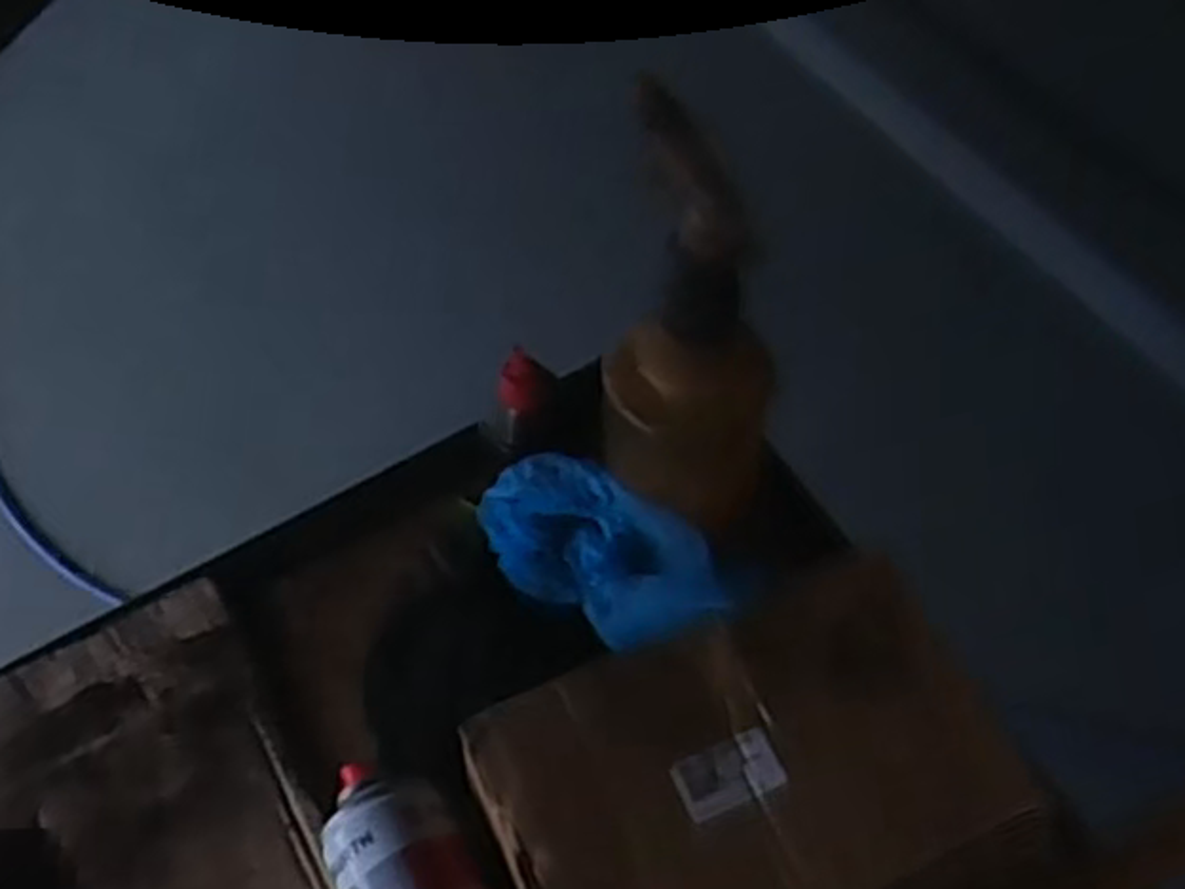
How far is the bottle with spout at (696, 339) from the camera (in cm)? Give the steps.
Edges: (685, 106), (637, 494)
Real size ~ 18.7 cm
Apparent size = sqrt((685 - 637)**2 + (494 - 106)**2) = 391 px
Focal length ~ 1220 px
Distance = focal length * real size / apparent size = 1220 * 18.7 / 391 = 58.3 cm
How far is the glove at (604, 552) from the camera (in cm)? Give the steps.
Edges: (503, 471), (720, 614)
Real size ~ 14.2 cm
Apparent size = sqrt((720 - 503)**2 + (614 - 471)**2) = 260 px
Distance = focal length * real size / apparent size = 1220 * 14.2 / 260 = 66.6 cm
